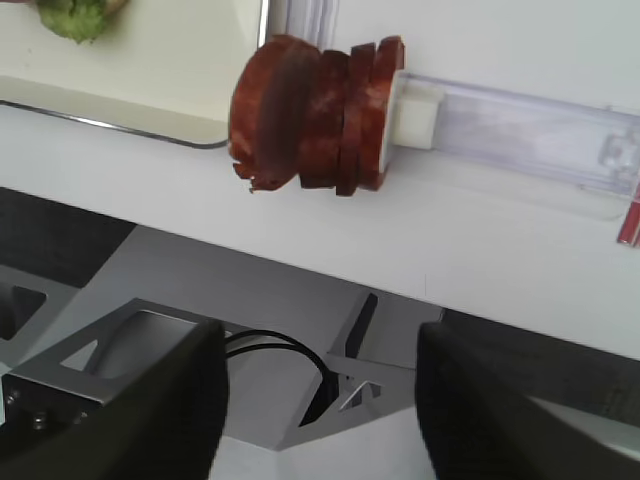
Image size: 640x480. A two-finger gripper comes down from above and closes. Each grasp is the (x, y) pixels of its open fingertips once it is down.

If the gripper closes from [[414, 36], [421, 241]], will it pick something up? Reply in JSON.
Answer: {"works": false, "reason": "slips"}

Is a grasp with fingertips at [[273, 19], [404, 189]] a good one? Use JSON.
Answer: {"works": true}

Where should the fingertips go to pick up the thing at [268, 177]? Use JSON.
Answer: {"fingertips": [[319, 7], [344, 213]]}

